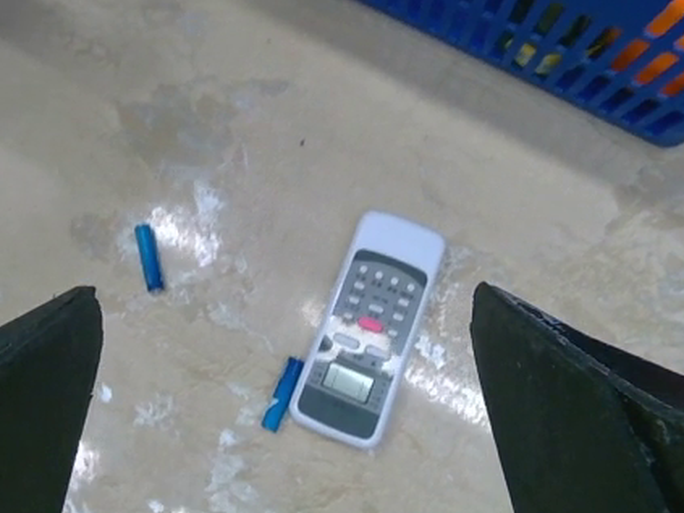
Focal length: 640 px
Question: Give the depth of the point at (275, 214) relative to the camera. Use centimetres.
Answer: around 39.9 cm

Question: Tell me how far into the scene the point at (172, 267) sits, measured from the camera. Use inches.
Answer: around 15.3 in

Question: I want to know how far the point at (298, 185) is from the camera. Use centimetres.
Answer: around 40.5 cm

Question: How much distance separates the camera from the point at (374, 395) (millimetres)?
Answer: around 359 mm

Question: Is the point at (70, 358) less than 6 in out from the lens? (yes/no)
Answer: yes

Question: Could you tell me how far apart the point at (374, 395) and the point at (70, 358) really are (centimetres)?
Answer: around 25.2 cm

